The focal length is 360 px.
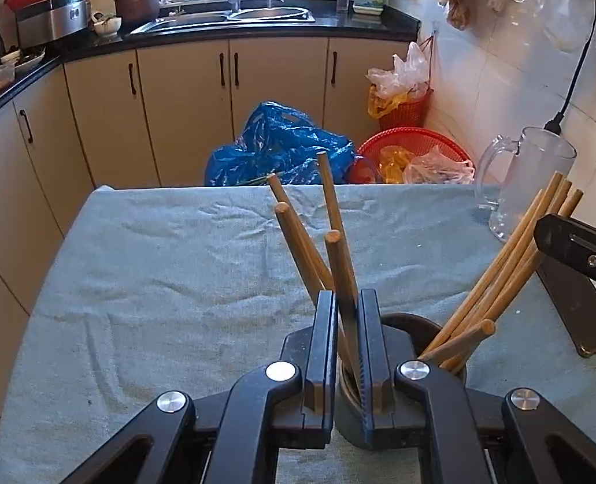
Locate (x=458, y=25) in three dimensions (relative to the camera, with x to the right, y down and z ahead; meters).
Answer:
(0.426, -0.592, 0.764)

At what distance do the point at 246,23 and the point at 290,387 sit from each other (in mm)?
1370

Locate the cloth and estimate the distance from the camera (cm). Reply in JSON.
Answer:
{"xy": [166, 286], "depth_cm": 37.5}

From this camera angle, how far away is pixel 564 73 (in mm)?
474

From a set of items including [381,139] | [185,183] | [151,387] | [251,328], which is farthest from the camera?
[185,183]

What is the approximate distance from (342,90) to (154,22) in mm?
936

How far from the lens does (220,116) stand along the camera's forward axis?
4.365 ft

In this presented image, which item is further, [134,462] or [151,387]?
[151,387]

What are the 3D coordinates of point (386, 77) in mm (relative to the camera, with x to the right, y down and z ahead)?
(281, -539, 1050)

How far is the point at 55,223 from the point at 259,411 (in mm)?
1484

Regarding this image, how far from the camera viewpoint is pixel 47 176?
1.108 m

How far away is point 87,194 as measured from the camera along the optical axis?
145.8cm

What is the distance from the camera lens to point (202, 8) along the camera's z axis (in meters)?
1.428

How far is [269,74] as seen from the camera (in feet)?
4.025

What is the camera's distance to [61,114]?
1153 millimetres

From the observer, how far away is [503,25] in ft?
2.051

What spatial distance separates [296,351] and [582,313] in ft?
1.364

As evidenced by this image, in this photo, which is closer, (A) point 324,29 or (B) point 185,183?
(A) point 324,29
